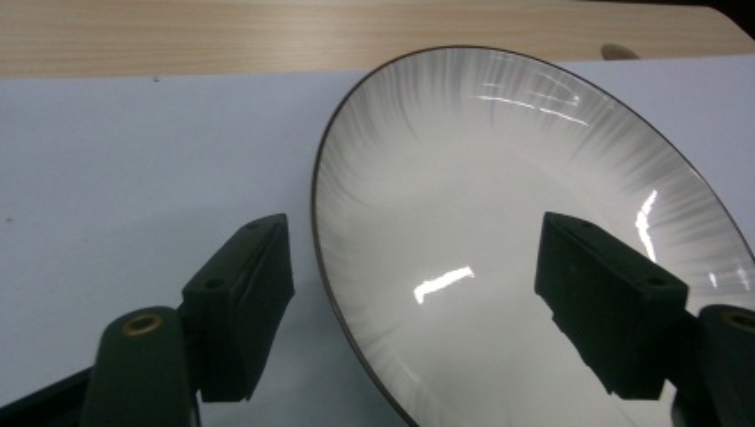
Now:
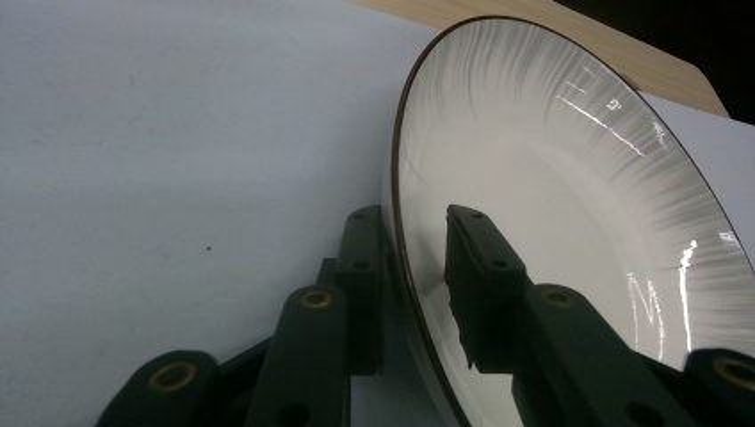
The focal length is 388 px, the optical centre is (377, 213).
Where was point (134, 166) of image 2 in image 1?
[144, 243]
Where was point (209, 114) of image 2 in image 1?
[193, 193]
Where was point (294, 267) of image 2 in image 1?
hidden
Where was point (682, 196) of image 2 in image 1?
[645, 159]
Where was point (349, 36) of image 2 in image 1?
[300, 100]
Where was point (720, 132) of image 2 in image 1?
[732, 73]
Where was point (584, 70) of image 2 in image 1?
[516, 70]
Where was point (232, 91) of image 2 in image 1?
[208, 172]
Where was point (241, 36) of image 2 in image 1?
[211, 128]
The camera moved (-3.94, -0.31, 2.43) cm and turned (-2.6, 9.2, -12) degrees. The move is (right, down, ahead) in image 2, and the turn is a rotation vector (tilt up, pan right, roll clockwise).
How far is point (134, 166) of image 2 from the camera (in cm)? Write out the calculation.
Same point in image 1: (144, 243)
Lens distortion: small
Corrected for the turn = (144, 243) rotated by (2.6, -9.2, 12) degrees = (50, 166)
Shift in x = 50 − 134 = -84 px
Pixels from centre = 50 − 377 = -327 px
Depth = (focal length × move right − pixels from centre × move ahead) ÷ shift = (388 × (-3.94) − (-327) × 2.43) ÷ (-84) = (-1528.72 − (-794.61)) ÷ (-84) = -734.11 ÷ (-84) = 8.7 cm
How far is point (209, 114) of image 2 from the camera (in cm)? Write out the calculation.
Same point in image 1: (193, 193)
Lens distortion: small
Corrected for the turn = (193, 193) rotated by (2.6, -9.2, 12) degrees = (120, 124)
Shift in x = 120 − 209 = -89 px
Pixels from centre = 120 − 377 = -257 px
Depth = (focal length × move right − pixels from centre × move ahead) ÷ shift = (388 × (-3.94) − (-257) × 2.43) ÷ (-89) = (-1528.72 − (-624.51)) ÷ (-89) = -904.21 ÷ (-89) = 10.2 cm
